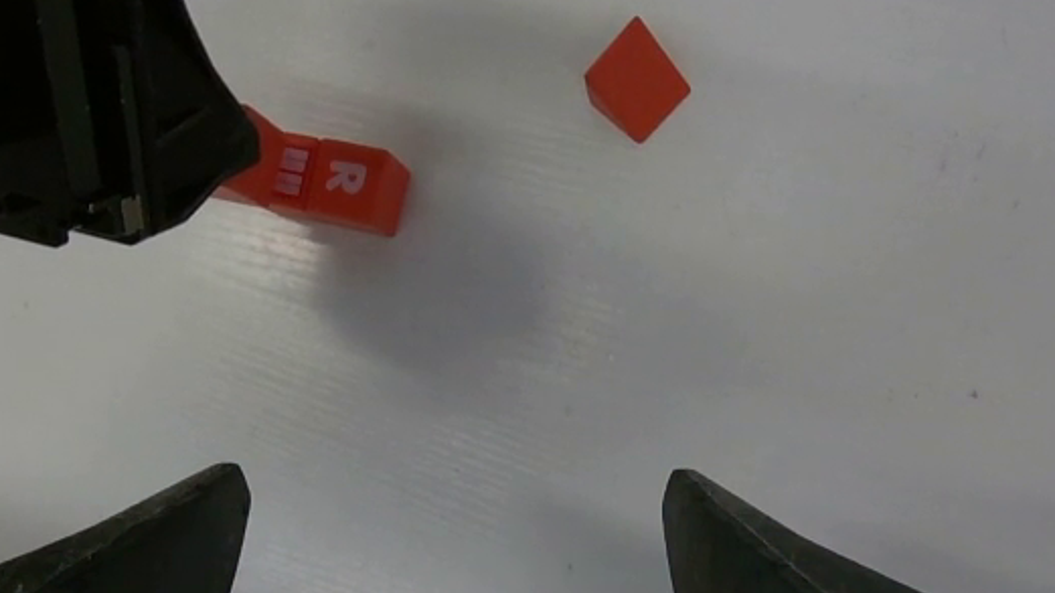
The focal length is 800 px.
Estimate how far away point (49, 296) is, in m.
0.376
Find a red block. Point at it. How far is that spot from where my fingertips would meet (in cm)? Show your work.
Where the fingertips would meet: at (450, 487), depth ≈ 14.9 cm
Red block: at (636, 86), depth ≈ 30.3 cm
Ahead = object depth − fingertip depth = 30.3 − 14.9 = 15.4 cm
Right of the fingertips ≈ 6.5 cm
Down from the fingertips ≈ -13.4 cm
Distance = √(ahead² + right² + down²) = √(15.4² + 6.5² + (-13.4)²) = 21.4 cm
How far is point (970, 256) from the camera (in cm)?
28.9
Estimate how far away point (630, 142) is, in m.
0.317
